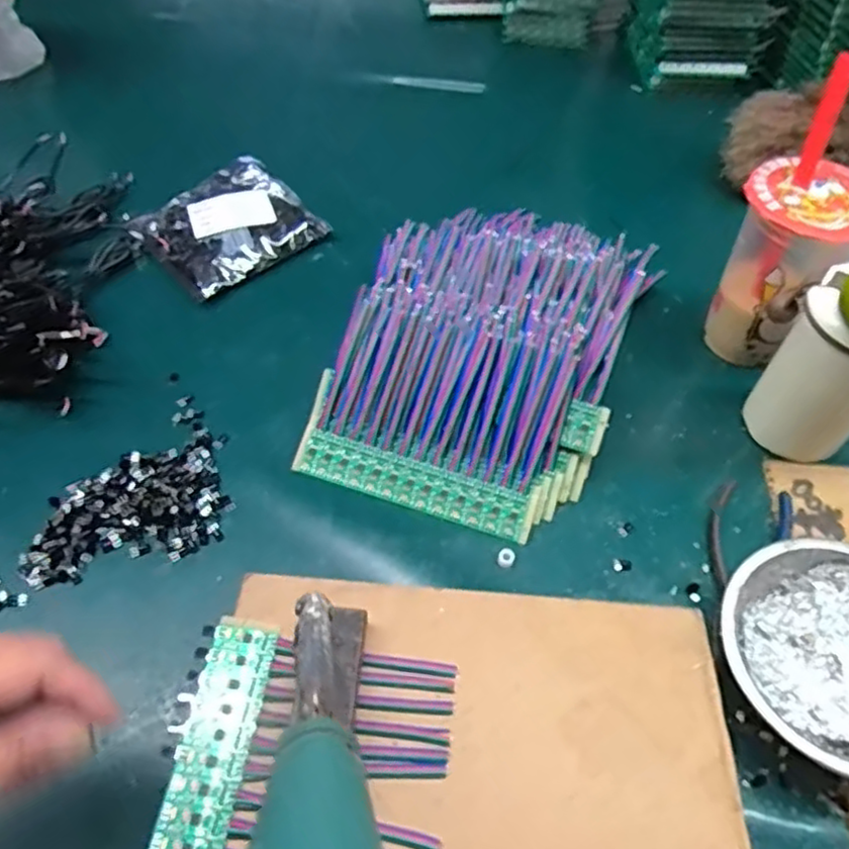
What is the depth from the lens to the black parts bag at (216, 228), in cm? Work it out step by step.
Opposite edges: (127, 223), (331, 231)
Physical size parallel to the image plane ≈ 18.4 cm
Size in pixels = √((331 - 127)² + (231 - 223)²) = 204 px
Focal length ≈ 680 px
Depth = focal length × physical size / size in pixels = 680 × 18.4 / 204 = 61.3 cm
